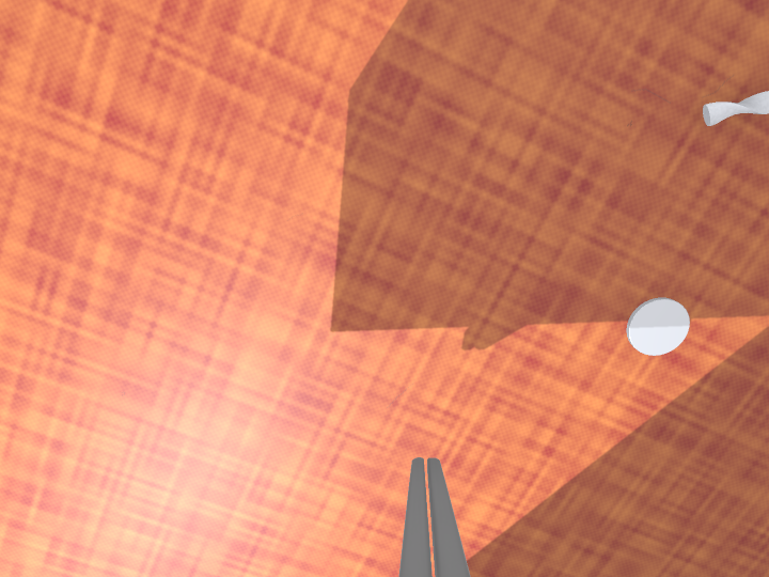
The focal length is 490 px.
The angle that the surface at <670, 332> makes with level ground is 0°.
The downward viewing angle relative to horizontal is 73°.
